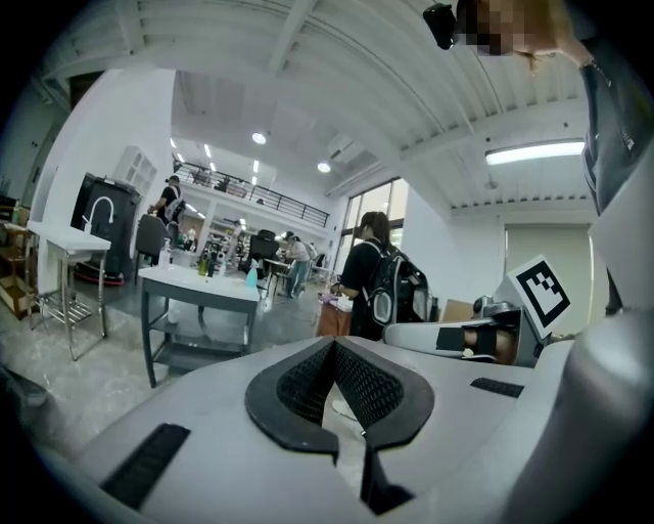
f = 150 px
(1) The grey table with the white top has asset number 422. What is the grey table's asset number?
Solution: It's 422.
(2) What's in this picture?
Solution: A fisheye view past a gripper shows a bright, high-ceilinged workspace with white-topped tables, several people and a black-and-white square marker.
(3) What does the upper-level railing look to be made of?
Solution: The railing seems to be made of metal.
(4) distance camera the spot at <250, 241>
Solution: Around 231 cm.
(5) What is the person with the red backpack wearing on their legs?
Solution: The backpack is black and grey, not red.
